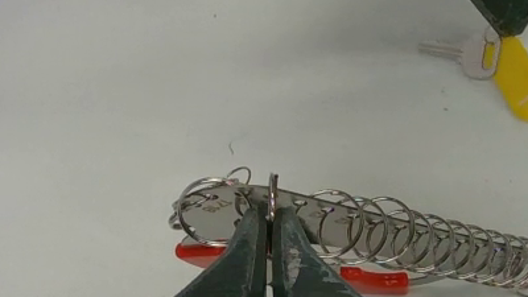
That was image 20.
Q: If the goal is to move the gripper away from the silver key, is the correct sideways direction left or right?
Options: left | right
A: left
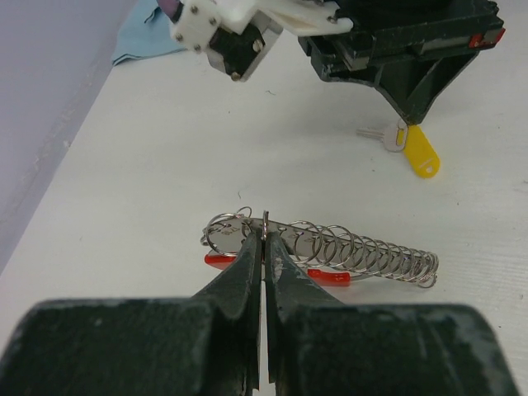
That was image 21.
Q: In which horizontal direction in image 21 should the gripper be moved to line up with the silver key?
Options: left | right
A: right
